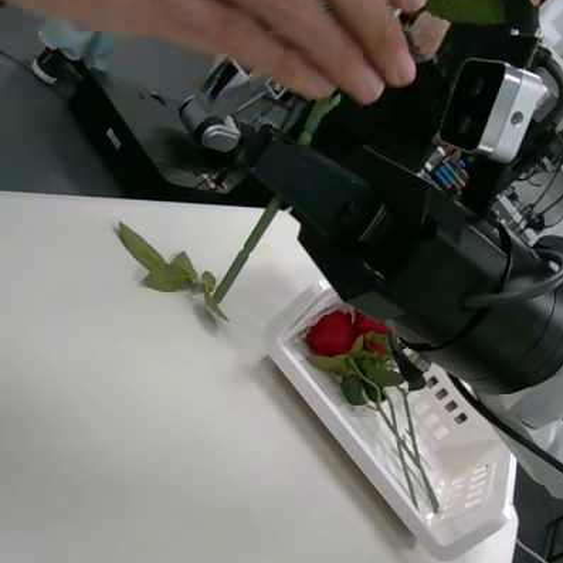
(1) In a mirror-image copy of this photo, is the leaf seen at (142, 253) to the left or right of the red rose bloom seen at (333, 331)?
Solution: right
(2) With x increasing toward the image's left edge, which of the leaf or the red rose bloom has the larger x?
Solution: the leaf
